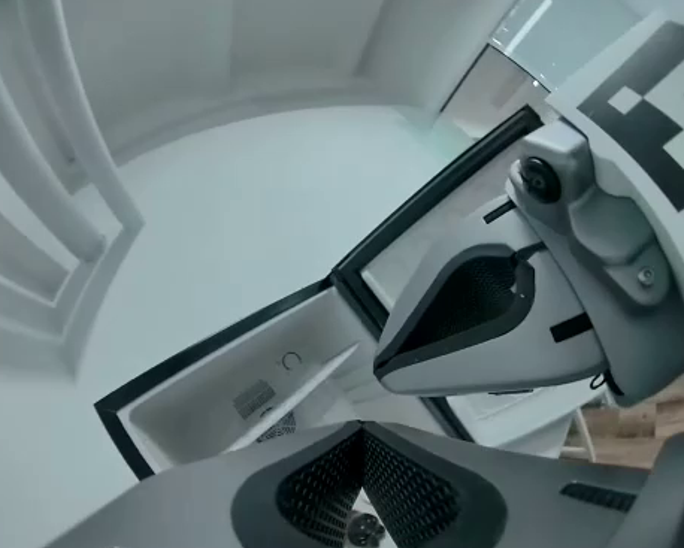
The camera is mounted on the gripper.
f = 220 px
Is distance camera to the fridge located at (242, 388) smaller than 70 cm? Yep
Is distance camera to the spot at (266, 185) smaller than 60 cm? Nope
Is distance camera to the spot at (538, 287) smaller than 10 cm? Yep
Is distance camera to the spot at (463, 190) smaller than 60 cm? Yep
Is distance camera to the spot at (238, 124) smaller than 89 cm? Nope
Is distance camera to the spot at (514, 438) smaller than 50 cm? Yep
